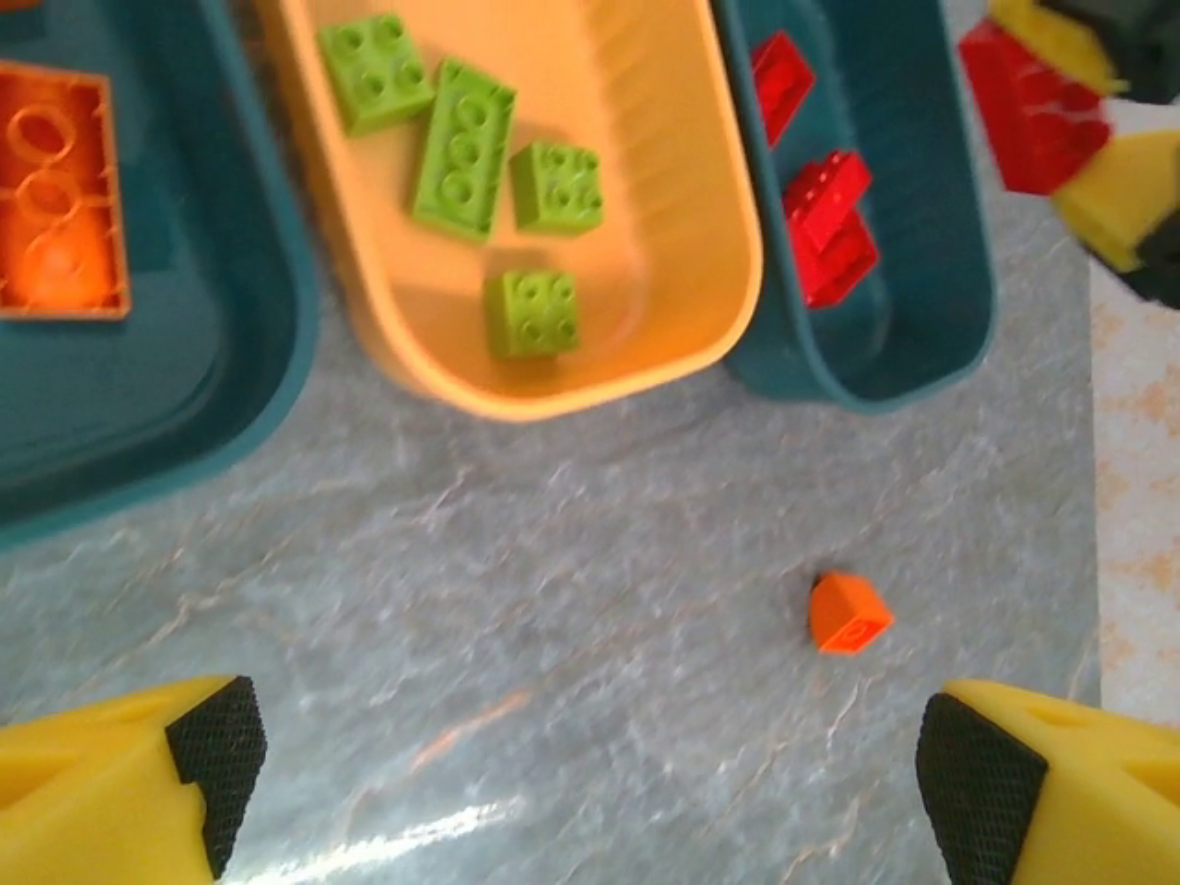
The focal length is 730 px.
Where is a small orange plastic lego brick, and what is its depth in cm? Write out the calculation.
Position in the image: (850, 616)
Endpoints: (810, 613), (889, 613)
Size in pixels = 889 - 810 = 79 px
Actual size ≈ 4.1 cm
Depth = focal length * actual size / size in pixels = 730 * 4.1 / 79 = 37.9 cm
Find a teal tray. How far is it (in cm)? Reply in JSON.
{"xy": [120, 413], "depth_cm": 22.5}
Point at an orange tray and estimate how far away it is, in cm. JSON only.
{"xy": [620, 78], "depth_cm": 31.9}
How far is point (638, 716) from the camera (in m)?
0.333
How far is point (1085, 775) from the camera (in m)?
0.066
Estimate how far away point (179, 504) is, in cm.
23.6
